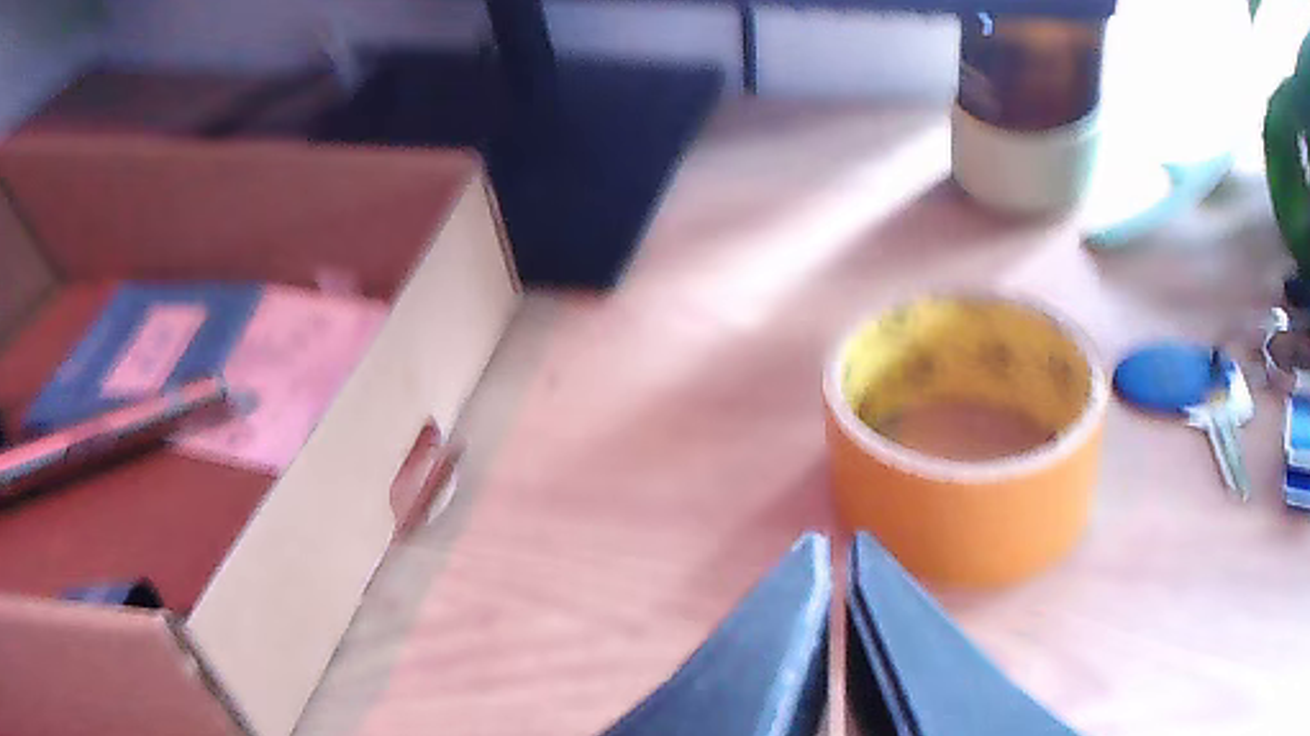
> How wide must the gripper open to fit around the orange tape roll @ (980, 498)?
81 mm.
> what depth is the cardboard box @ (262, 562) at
313 mm.
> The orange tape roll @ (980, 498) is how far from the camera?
339 mm.
